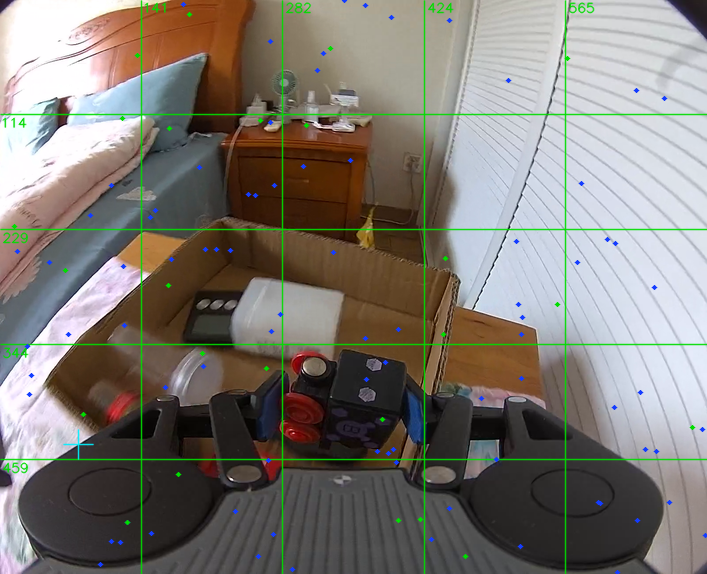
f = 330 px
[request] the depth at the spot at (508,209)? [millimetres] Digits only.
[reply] 593
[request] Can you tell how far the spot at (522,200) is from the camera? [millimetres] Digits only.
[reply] 540
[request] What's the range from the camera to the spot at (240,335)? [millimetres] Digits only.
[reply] 258
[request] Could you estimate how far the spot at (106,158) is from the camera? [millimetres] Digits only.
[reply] 694
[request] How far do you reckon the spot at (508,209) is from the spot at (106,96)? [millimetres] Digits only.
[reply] 1415
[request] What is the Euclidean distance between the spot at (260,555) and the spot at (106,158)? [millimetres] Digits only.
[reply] 1032
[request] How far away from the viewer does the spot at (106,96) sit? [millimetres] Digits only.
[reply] 841
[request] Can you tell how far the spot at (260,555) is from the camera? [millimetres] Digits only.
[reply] 34
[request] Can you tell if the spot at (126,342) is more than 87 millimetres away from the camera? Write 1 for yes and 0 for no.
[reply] 1
